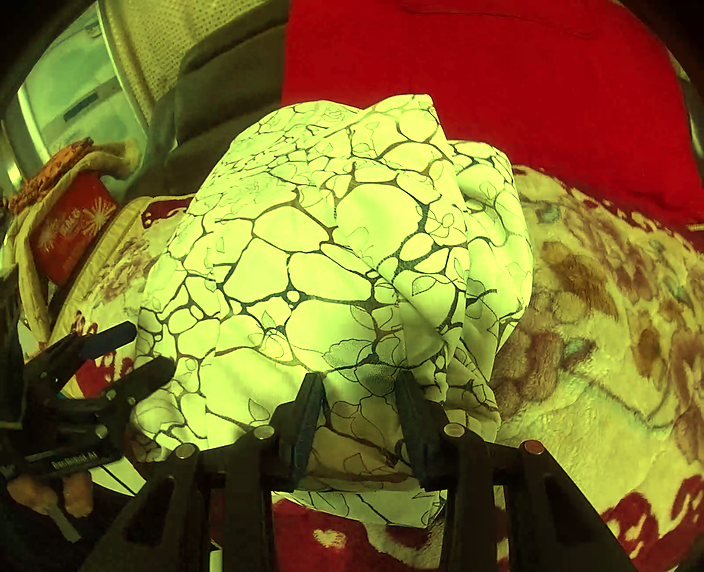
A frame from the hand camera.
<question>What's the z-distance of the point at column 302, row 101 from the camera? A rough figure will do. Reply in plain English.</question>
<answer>371mm or so.</answer>
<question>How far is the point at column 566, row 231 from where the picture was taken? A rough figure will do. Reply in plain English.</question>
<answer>About 166mm.</answer>
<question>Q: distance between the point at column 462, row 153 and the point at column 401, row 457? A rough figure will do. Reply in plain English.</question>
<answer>Approximately 199mm.</answer>
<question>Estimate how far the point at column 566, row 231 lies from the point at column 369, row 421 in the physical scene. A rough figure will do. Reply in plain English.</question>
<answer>It comes to 208mm.</answer>
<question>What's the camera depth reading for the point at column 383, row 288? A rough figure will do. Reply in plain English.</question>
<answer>I'd say 111mm.</answer>
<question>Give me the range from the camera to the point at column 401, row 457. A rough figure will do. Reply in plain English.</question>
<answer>Somewhere near 96mm.</answer>
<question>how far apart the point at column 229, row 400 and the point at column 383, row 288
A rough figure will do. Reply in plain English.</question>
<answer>About 82mm, straight-line.</answer>
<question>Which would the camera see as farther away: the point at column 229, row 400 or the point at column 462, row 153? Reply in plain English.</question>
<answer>The point at column 462, row 153 is further.</answer>
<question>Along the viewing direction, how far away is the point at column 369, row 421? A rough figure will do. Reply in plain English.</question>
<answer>It's roughly 104mm from the lens.</answer>
